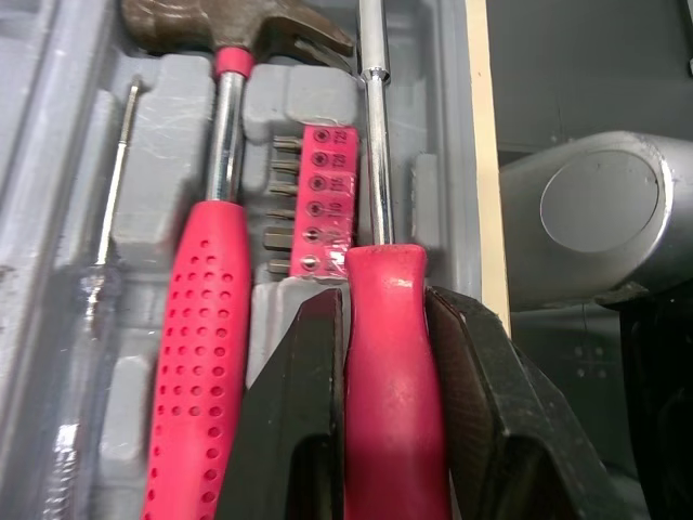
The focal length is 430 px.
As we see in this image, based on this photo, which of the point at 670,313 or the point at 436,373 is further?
the point at 670,313

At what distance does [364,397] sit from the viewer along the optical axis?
0.251 ft

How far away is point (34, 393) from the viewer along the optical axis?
101mm

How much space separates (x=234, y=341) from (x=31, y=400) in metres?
0.049

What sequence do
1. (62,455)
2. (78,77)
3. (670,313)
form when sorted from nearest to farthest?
(62,455), (78,77), (670,313)

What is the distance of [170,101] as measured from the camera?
126 mm

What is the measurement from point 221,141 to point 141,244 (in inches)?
1.47

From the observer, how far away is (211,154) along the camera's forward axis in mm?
124

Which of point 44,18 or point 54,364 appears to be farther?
point 44,18

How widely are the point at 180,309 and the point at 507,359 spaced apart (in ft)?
0.257

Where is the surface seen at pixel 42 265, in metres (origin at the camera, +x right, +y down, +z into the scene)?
(-0.077, 0.001, 0.106)

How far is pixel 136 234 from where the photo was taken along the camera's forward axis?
4.49 inches

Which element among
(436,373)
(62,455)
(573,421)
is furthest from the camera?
(62,455)

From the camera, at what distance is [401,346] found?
80mm

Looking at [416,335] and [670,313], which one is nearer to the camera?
[416,335]

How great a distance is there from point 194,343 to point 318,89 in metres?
0.081

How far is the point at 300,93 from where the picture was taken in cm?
12.8

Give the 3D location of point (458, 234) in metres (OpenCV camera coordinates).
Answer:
(0.031, -0.007, 0.118)

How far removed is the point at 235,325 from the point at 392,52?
10.4 cm

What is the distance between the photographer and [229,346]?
0.350 feet

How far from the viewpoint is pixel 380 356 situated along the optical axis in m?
0.079

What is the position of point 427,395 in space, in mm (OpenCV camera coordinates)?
(14, 24, 76)
